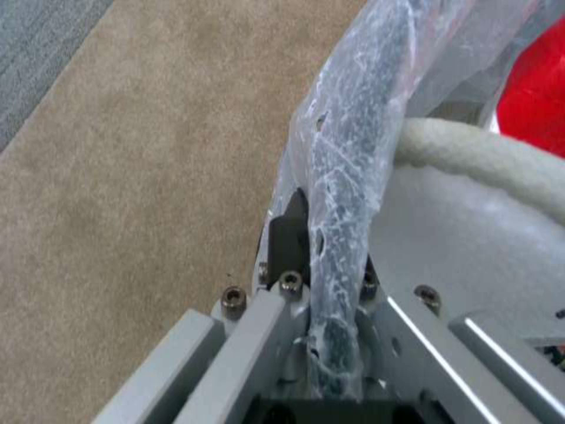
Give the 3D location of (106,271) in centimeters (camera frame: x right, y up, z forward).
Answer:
(-25.1, -6.2, 40.5)

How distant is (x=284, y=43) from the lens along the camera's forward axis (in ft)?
1.885

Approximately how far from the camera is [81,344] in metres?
0.370

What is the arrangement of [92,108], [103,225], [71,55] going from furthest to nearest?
1. [71,55]
2. [92,108]
3. [103,225]

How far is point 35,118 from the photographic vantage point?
0.484 metres

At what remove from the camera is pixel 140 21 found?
577mm

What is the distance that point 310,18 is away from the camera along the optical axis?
604 millimetres

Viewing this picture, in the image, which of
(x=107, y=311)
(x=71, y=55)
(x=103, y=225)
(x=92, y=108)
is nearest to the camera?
(x=107, y=311)

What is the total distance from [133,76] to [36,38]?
0.214 metres

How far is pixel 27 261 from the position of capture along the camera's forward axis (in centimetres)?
40.2

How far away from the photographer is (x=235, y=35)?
57.6 centimetres

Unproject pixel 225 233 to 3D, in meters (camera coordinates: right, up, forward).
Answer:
(-0.085, -0.022, 0.434)

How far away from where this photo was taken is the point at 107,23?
0.571m

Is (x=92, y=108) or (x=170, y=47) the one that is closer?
(x=92, y=108)

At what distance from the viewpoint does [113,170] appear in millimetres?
458

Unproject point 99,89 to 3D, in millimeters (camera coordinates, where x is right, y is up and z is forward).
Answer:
(-330, 168, 512)

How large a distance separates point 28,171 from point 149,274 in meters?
0.247

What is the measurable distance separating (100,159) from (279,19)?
1.309 ft

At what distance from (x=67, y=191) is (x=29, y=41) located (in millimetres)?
291

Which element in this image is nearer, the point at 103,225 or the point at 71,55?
the point at 103,225

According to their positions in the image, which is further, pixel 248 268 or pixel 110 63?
pixel 110 63

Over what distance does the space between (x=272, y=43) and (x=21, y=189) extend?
468 millimetres

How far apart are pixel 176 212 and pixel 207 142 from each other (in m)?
0.107
